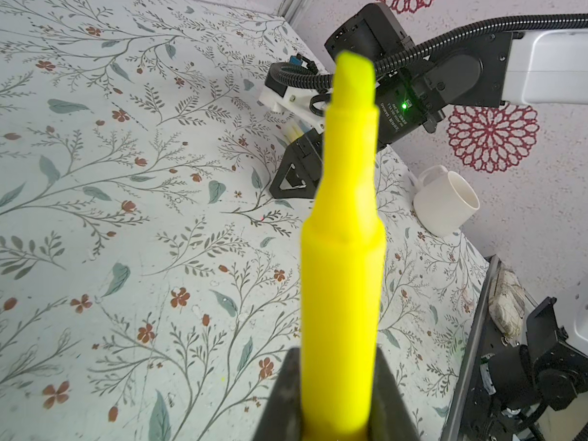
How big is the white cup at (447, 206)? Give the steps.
Actual span ~ 13.0 cm
Edge pixels: (418, 176), (463, 223)
Span in pixels = sqrt((463 - 418)**2 + (223 - 176)**2) = 65 px
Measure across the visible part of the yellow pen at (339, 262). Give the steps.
Actual span ~ 1.5 cm
Edge pixels: (300, 261), (383, 264)
Span in pixels = sqrt((383 - 300)**2 + (264 - 261)**2) = 83 px
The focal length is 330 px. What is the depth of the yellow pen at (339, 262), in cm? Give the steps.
Distance = focal length * actual span / span in pixels = 330 * 1.5 / 83 = 6.0 cm
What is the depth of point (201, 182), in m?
0.355
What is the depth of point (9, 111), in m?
0.280
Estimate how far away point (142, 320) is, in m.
0.250
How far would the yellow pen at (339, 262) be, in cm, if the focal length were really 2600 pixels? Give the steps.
Distance = focal length * actual span / span in pixels = 2600 * 1.5 / 83 = 47.0 cm
